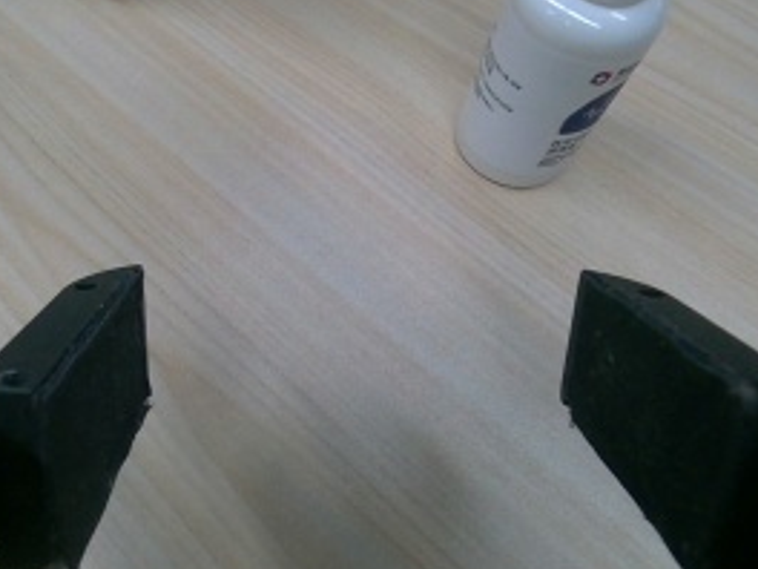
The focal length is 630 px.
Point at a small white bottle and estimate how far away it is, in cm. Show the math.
Position in the image: (581, 21)
Edges: (506, 10), (631, 66)
Size in pixels = √((631 − 506)² + (66 − 10)²) = 137 px
Real size ≈ 2.7 cm
Distance = focal length × real size / size in pixels = 630 × 2.7 / 137 = 12.4 cm
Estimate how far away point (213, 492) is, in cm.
12.6
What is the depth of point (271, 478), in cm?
12.7
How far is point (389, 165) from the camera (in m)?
0.17
